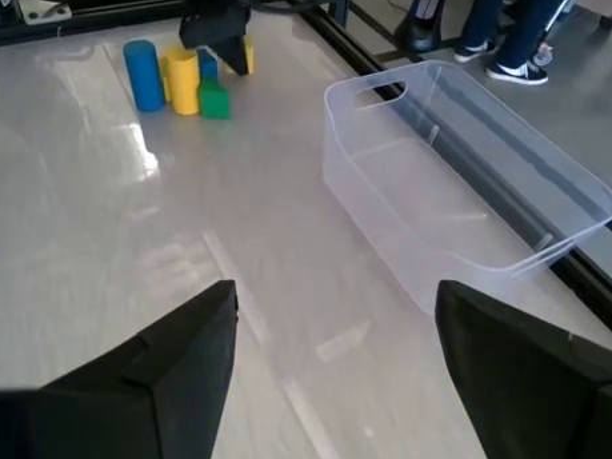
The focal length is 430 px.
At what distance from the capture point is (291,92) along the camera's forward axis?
477mm

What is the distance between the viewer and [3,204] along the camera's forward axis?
34.4 cm

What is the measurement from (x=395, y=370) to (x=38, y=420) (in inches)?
10.96

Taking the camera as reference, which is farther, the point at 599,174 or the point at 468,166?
the point at 599,174

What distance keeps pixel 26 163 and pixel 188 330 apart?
383 millimetres

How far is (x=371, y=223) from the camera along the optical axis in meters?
0.346

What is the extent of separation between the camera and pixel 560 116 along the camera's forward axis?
6.394ft

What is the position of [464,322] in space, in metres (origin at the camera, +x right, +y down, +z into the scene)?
(0.033, 0.019, 0.091)

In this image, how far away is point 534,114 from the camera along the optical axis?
1.942m

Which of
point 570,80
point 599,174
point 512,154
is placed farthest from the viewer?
point 570,80

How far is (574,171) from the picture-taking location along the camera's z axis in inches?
12.57

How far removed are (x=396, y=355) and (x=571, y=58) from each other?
257.5 cm

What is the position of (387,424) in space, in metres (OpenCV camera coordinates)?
(0.050, 0.121, 0.268)

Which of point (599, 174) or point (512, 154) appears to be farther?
point (599, 174)

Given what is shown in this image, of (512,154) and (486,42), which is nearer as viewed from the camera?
(512,154)

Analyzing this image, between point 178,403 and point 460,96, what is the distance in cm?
38.2

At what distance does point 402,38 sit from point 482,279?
7.445 ft

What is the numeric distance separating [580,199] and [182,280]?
298mm

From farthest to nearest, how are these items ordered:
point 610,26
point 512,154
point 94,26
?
point 610,26
point 94,26
point 512,154

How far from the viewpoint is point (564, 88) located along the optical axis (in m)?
2.094

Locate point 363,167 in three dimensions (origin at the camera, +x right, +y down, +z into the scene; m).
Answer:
(0.053, -0.058, 0.409)

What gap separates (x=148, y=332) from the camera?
7.5 centimetres

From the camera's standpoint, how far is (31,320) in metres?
0.285
